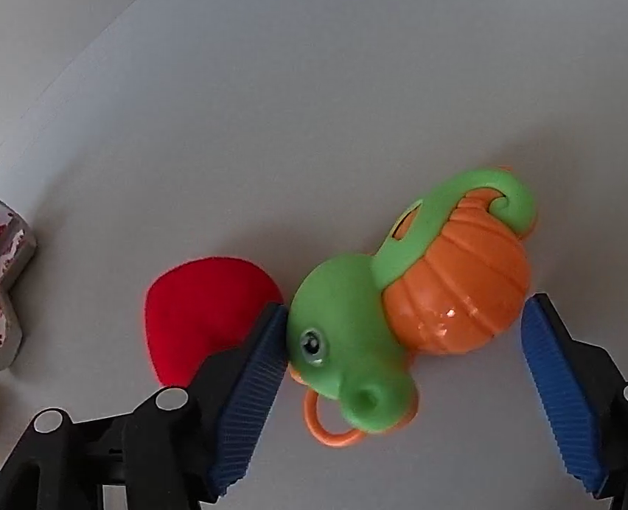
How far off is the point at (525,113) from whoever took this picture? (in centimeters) 14.1
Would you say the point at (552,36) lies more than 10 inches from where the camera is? no
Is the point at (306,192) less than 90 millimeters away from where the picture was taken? no
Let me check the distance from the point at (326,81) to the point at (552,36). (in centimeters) 9.8
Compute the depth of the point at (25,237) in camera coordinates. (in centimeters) 19.3
